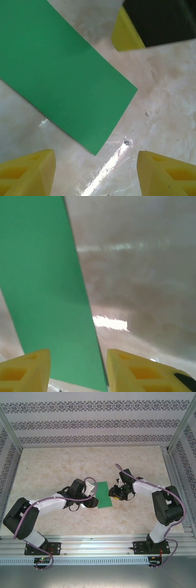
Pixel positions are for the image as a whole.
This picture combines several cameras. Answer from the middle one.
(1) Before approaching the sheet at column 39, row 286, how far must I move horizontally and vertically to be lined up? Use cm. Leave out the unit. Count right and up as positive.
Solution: -3.3, 2.1
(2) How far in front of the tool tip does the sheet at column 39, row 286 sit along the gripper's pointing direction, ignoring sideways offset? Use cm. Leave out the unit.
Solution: 5.5
